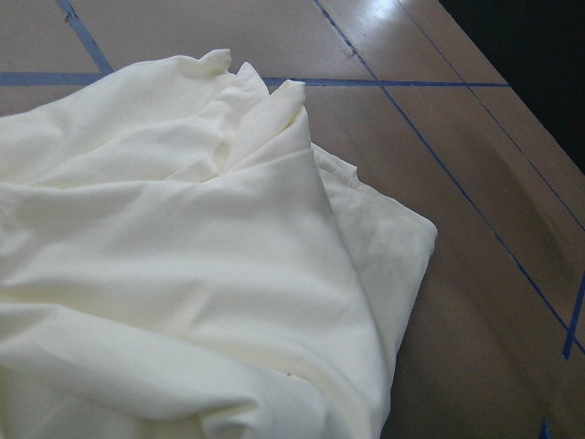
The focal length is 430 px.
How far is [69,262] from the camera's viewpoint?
0.632 ft

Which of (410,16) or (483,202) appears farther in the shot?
(410,16)

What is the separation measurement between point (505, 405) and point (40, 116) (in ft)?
1.289

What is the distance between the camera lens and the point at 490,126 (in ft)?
2.661

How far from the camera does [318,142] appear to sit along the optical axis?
402mm

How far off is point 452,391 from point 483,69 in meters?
1.017

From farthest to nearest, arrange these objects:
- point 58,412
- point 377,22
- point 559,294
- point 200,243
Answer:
point 377,22 → point 559,294 → point 200,243 → point 58,412

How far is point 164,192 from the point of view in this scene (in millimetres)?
248

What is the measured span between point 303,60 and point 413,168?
0.176 meters

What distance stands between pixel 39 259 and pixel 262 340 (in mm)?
112

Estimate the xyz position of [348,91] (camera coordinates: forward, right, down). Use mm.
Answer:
(506, 66, -155)

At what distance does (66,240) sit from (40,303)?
34mm

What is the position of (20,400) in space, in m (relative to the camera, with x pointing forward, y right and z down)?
(0.154, -0.100, 0.065)

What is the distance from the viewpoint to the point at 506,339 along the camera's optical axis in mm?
407

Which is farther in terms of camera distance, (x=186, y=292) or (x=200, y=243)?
(x=200, y=243)

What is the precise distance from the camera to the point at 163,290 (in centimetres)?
20.8

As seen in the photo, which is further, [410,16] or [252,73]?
[410,16]

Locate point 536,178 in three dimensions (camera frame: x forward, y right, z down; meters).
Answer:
(0.805, 0.461, -0.082)

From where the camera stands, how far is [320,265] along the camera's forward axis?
274 mm

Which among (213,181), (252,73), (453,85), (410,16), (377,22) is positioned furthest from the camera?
(410,16)

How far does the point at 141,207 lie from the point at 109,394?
102mm

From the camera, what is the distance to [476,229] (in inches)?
20.06

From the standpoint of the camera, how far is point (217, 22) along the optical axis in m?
0.412
